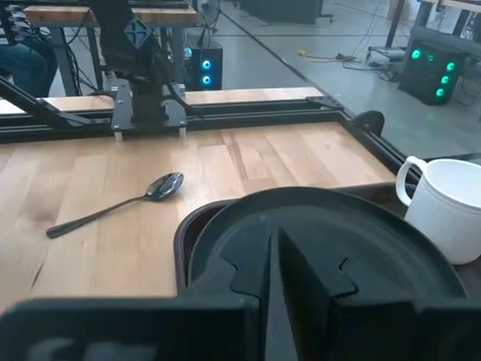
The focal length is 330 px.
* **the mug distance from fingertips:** 28 centimetres
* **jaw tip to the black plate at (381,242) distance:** 29 centimetres
